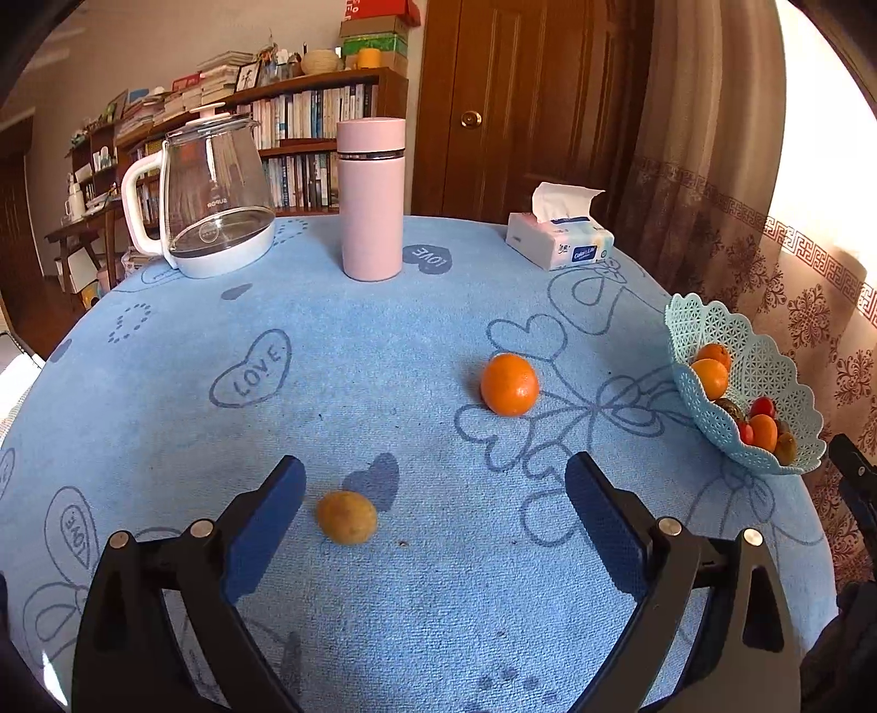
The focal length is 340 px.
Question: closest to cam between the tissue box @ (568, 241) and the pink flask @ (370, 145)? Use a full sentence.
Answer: Looking at the tissue box @ (568, 241) and the pink flask @ (370, 145), what sits nearer the lens is the pink flask.

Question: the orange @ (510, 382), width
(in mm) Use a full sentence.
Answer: A gripper closing on the orange @ (510, 382) needs an opening of about 38 mm.

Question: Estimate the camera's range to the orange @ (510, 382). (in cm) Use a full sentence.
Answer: The z-distance from the camera to the orange @ (510, 382) is 20.1 cm.

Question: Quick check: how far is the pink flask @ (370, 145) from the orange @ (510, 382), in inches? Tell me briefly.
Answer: The pink flask @ (370, 145) and the orange @ (510, 382) are 8.9 in apart.

